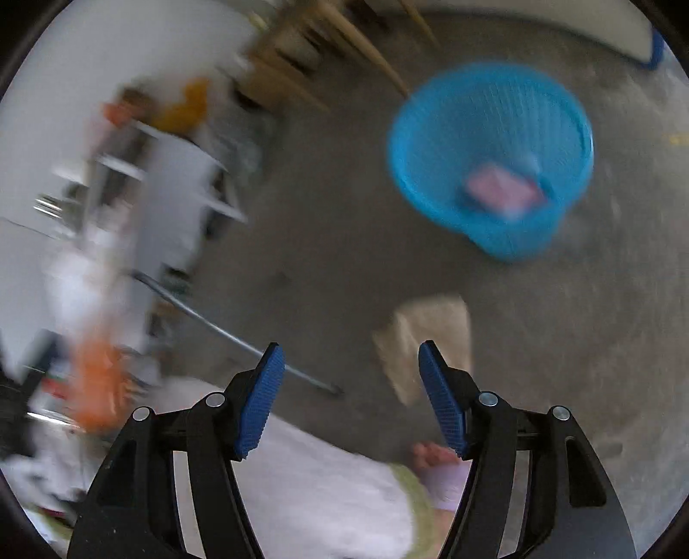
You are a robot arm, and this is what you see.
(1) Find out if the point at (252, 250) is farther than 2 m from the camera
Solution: no
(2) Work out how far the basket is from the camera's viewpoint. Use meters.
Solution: 0.381
